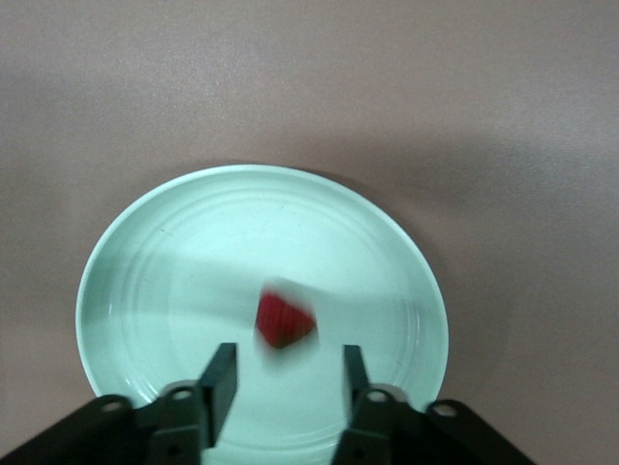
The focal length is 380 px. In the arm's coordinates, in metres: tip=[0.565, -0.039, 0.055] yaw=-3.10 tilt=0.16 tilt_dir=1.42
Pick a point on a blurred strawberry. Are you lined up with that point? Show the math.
Blurred strawberry: at (283, 320)
Going straight down, the gripper lands at: (295, 334)
Offset right in the image ~ -0.006 m
Offset up in the image ~ 0.007 m
Image right, in the arm's axes = (cos(yaw), sin(yaw)) = (cos(-3.10), sin(-3.10)) = (-0.999, -0.042)
Image up, in the arm's axes = (-sin(yaw), cos(yaw)) = (0.042, -0.999)
Move = offset right * image right + offset up * image up = -0.006 * (-0.999, -0.042) + 0.007 * (0.042, -0.999) = (0.006, -0.007) m
Goal = tip + move = (0.565, -0.039) + (0.006, -0.007) = (0.571, -0.046) m
Length of the move = sqrt(0.006**2 + (-0.007)**2) = 0.009 m
Lined up (within 0.02 m)? 0.009 < 0.02, so yes
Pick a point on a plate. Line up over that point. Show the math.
Plate: at (184, 252)
Going straight down, the gripper lands at: (295, 334)
Offset right in the image ~ -0.062 m
Offset up in the image ~ 0.042 m
Image right, in the arm's axes = (cos(yaw), sin(yaw)) = (cos(-3.10), sin(-3.10)) = (-0.999, -0.042)
Image up, in the arm's axes = (-sin(yaw), cos(yaw)) = (0.042, -0.999)
Move = offset right * image right + offset up * image up = -0.062 * (-0.999, -0.042) + 0.042 * (0.042, -0.999) = (0.064, -0.039) m
Goal = tip + move = (0.565, -0.039) + (0.064, -0.039) = (0.629, -0.078) m
Length of the move = sqrt(0.064**2 + (-0.039)**2) = 0.075 m
Lined up before the move (within 0.02 m)? 0.075 >= 0.02, so no
